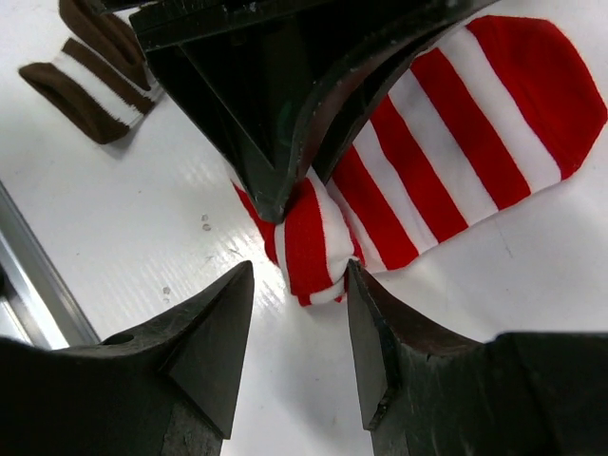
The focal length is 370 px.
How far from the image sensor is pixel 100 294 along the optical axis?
0.655 feet

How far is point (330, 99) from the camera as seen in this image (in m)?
0.089

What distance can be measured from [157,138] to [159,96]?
24mm

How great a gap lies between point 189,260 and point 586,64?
214 mm

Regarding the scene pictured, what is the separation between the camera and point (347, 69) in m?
0.076

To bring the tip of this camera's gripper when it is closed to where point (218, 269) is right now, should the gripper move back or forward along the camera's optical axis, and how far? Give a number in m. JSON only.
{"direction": "forward", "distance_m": 0.041}

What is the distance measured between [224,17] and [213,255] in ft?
0.415

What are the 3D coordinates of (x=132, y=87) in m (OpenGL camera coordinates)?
(-0.099, 0.076, -0.203)

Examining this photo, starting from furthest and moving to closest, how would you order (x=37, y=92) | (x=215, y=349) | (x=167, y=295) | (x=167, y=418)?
(x=37, y=92) > (x=167, y=295) > (x=215, y=349) > (x=167, y=418)

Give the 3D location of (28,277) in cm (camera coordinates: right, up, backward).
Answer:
(-15.9, -2.9, -20.6)

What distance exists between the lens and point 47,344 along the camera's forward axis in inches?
7.86

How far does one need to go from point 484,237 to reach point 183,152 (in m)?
0.158

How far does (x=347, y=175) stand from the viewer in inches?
6.82

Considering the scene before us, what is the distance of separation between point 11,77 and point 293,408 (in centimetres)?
25.1

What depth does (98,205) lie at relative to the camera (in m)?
0.205

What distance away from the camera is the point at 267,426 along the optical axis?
17.8cm

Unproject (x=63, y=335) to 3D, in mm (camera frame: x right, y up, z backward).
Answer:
(-134, -59, -199)

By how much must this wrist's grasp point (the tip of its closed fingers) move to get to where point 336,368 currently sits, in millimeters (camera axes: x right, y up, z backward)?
(17, -49, -27)

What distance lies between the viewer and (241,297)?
12.6 cm

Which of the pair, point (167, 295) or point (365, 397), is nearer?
point (365, 397)

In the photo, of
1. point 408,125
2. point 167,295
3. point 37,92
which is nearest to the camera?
point 408,125

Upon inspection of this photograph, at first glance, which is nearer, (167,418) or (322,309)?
(167,418)

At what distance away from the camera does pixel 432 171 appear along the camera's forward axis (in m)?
0.171

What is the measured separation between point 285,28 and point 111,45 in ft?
0.481

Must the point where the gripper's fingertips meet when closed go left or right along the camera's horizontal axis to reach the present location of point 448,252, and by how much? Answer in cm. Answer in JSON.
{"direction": "right", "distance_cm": 6.9}

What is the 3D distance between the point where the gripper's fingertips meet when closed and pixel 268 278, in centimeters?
4.1

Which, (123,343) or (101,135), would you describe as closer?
(123,343)
